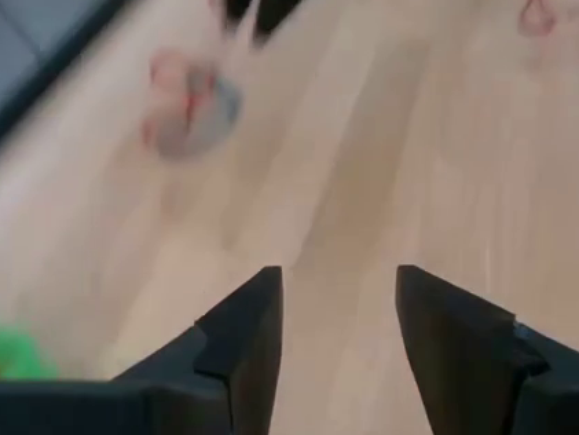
| the spot at (x=36, y=270) range from camera | 0.31 m |
| the spot at (x=292, y=106) range from camera | 0.38 m |
| the spot at (x=356, y=185) range from camera | 0.33 m |
| the spot at (x=106, y=271) range from camera | 0.31 m |
